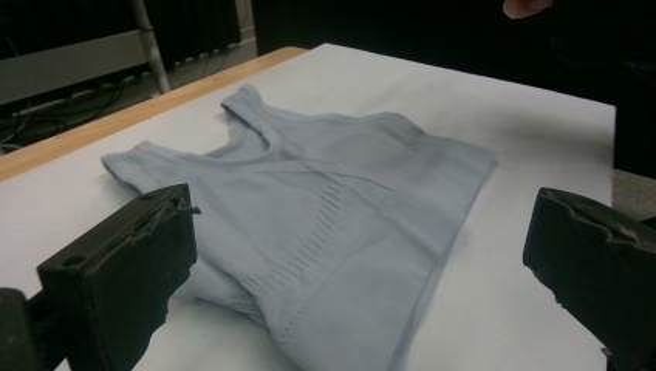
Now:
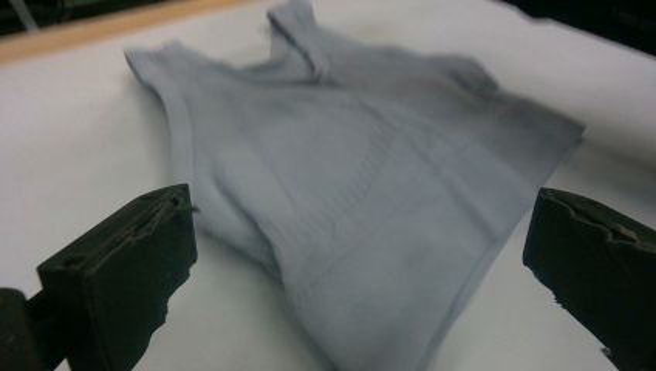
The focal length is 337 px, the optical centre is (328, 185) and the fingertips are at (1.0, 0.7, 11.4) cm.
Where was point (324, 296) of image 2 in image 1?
[302, 329]
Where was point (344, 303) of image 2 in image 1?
[319, 332]
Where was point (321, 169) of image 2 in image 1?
[285, 228]
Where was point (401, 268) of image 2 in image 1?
[363, 295]
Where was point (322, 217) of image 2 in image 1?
[292, 266]
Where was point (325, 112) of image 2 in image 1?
[281, 179]
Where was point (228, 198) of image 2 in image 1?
[212, 266]
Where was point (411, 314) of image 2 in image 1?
[376, 331]
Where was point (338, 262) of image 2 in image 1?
[309, 300]
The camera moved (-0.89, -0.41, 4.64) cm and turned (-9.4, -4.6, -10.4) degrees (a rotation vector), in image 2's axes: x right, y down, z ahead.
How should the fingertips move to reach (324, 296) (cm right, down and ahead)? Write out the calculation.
Match in image 1: (302, 329)
Lens distortion: small
Corrected for the turn = (302, 329) rotated by (9.4, 4.6, 10.4) degrees = (310, 263)
Parallax in y = 263 − 296 = -33 px
Pixels from centre = 263 − 185 = 78 px
Depth = (focal length × move down − pixels from centre × move ahead) / parallax = (337 × (-0.41) − 78 × 4.64) / (-33) = (-138.17 − 361.92) / (-33) = -500.09 / (-33) = 15.2 cm
Right of the camera = (x − centre x) × depth / focal length = (324 − 328) × 15.2 / 337 = -0.2 cm
Down from the camera = (y − centre y) × depth / focal length = (296 − 185) × 15.2 / 337 = 5.0 cm
Offset = (right, down, depth) − fingertips = (-0.2, 5.0, 15.2) − (1.0, 0.7, 11.4) = (-1.2, 4.3, 3.8) cm
Between the fingers? no
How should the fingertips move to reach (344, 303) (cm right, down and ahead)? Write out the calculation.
Match in image 1: (319, 332)
Lens distortion: small
Corrected for the turn = (319, 332) rotated by (9.4, 4.6, 10.4) degrees = (326, 269)
Parallax in y = 269 − 303 = -34 px
Pixels from centre = 269 − 185 = 84 px
Depth = (focal length × move down − pixels from centre × move ahead) / parallax = (337 × (-0.41) − 84 × 4.64) / (-34) = (-138.17 − 389.76) / (-34) = -527.93 / (-34) = 15.5 cm
Right of the camera = (x − centre x) × depth / focal length = (344 − 328) × 15.5 / 337 = 0.7 cm
Down from the camera = (y − centre y) × depth / focal length = (303 − 185) × 15.5 / 337 = 5.4 cm
Offset = (right, down, depth) − fingertips = (0.7, 5.4, 15.5) − (1.0, 0.7, 11.4) = (-0.3, 4.7, 4.1) cm
Between the fingers? no
